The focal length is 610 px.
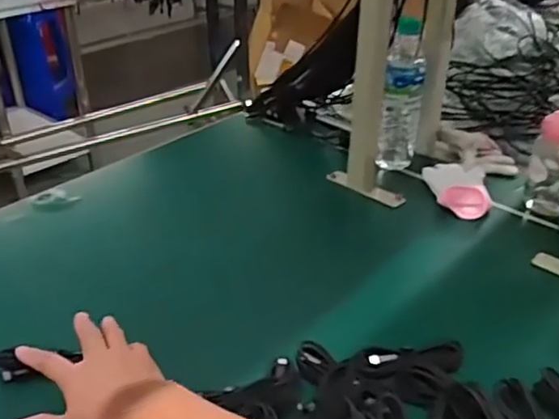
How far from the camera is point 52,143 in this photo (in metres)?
2.300

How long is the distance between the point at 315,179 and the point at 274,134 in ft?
0.462

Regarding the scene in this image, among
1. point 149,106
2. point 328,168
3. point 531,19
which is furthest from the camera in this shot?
point 149,106

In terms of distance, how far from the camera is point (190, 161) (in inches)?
42.71

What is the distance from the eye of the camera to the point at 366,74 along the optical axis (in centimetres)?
80.2

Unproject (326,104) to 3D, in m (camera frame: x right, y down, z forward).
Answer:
(0.088, -0.196, 1.147)

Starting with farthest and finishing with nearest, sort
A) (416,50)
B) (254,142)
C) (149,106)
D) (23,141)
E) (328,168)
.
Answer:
1. (149,106)
2. (23,141)
3. (254,142)
4. (328,168)
5. (416,50)

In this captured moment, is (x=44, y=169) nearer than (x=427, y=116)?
No

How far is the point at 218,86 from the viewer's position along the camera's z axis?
247.3cm

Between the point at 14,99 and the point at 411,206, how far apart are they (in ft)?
7.687

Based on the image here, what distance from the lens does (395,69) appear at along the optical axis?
34.45 inches

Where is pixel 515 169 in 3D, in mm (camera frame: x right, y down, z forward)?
(359, -61, 926)

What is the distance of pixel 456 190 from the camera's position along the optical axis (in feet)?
2.680

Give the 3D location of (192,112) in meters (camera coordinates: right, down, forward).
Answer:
(-0.356, -0.394, 2.507)

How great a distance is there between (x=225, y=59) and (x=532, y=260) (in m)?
1.860

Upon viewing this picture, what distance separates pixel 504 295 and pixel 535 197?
0.683ft

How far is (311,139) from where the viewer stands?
1030 millimetres

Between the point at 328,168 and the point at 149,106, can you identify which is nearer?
the point at 328,168

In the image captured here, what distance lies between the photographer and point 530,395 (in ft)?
1.792

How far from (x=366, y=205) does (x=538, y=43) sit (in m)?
0.714

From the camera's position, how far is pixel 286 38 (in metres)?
2.642

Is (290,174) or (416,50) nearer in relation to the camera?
(416,50)

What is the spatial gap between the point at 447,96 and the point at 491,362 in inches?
28.87
